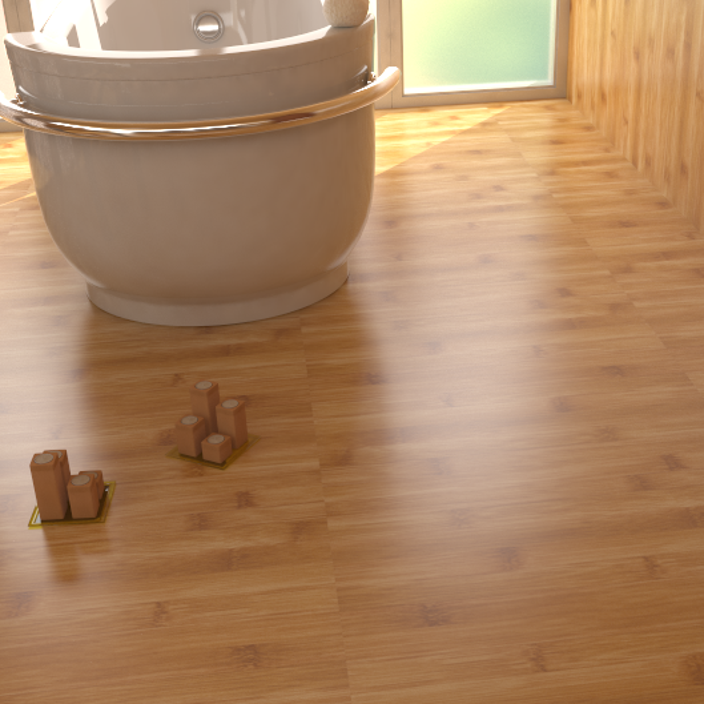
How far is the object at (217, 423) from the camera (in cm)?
237.9
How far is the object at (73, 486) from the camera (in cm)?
221.0
